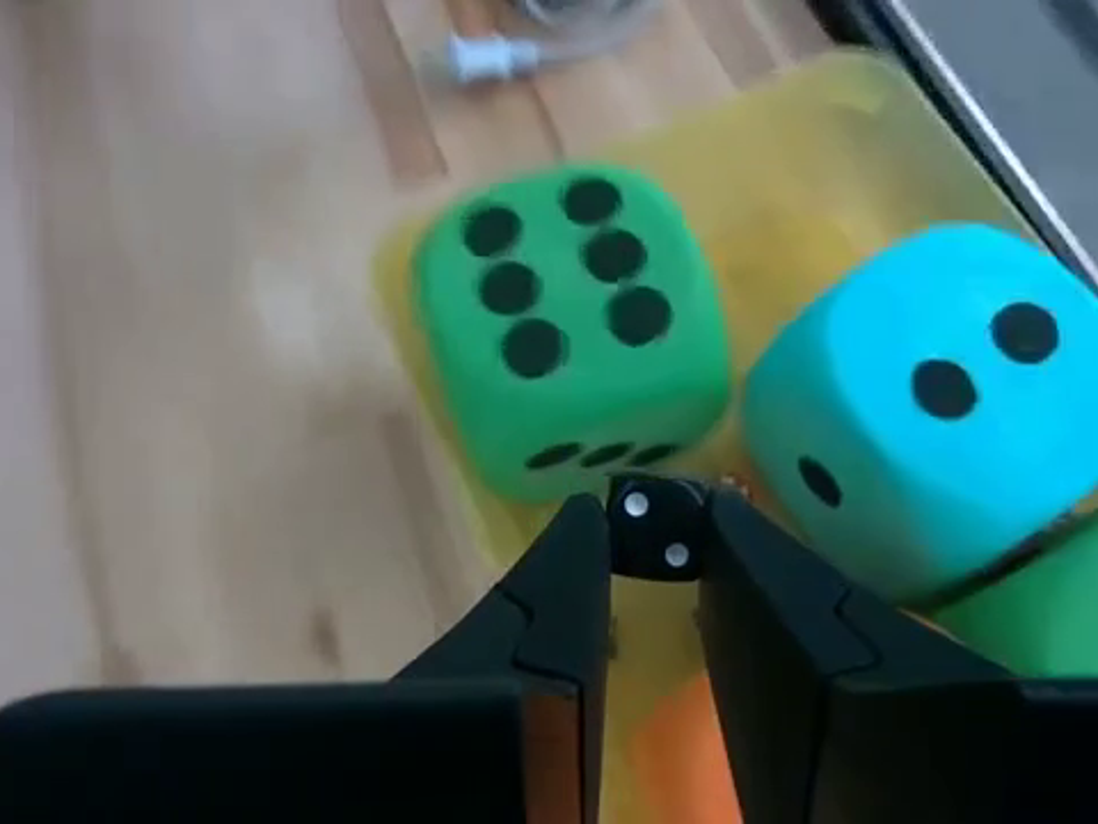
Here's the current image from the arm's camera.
How about the teal die at (943,408), does it exceed 200 millimetres across? -> nope
Along the viewing direction, how far away is the teal die at (943,408)? -> about 182 millimetres
Determine whether the green die at (568,326) or the yellow tray is closer to the camera. -> the green die
